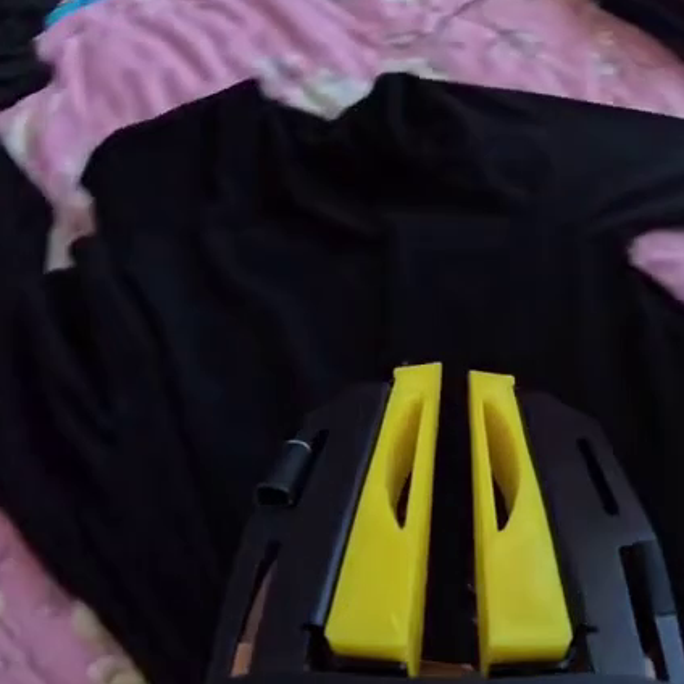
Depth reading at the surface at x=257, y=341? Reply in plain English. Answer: Estimated at 31.5 cm.
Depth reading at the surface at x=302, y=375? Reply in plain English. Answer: Estimated at 30.3 cm.
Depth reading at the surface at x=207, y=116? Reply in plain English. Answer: Estimated at 36.1 cm.
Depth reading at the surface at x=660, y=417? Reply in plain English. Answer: Estimated at 26.8 cm.
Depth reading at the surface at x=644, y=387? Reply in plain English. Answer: Estimated at 27.7 cm.
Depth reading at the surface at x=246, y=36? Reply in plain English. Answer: Estimated at 41.8 cm.
